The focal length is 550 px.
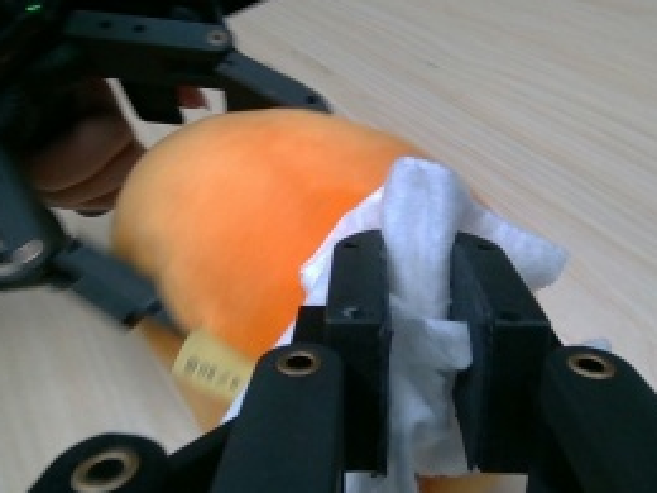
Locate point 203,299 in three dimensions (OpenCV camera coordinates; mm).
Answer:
(-29, 13, 133)

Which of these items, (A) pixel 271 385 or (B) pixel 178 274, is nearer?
(A) pixel 271 385

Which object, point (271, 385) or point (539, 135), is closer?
point (271, 385)

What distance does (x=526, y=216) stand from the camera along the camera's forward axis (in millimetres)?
282

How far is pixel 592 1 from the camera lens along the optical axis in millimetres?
420

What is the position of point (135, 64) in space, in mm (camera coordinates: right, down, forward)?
(-62, -58, 178)

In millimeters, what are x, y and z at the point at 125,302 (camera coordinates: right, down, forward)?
(-52, 14, 145)

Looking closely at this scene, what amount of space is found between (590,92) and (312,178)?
0.929ft

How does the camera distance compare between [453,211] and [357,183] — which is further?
[357,183]

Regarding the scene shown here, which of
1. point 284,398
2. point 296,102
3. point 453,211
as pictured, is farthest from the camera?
point 296,102

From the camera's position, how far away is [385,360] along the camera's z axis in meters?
0.074

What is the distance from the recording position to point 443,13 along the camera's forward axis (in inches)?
17.87

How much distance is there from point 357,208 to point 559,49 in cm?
33.3

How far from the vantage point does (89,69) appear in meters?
0.175

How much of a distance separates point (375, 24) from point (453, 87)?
12.8 centimetres

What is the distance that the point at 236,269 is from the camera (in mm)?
126

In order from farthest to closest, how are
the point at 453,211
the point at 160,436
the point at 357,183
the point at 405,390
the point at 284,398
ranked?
the point at 160,436
the point at 357,183
the point at 453,211
the point at 405,390
the point at 284,398

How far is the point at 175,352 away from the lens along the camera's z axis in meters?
0.148

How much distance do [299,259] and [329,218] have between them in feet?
0.040

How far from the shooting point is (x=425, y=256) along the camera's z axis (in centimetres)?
9.8

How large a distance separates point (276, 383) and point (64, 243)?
10.5cm

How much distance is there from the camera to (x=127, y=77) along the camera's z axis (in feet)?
0.600

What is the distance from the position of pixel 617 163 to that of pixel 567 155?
0.089 ft
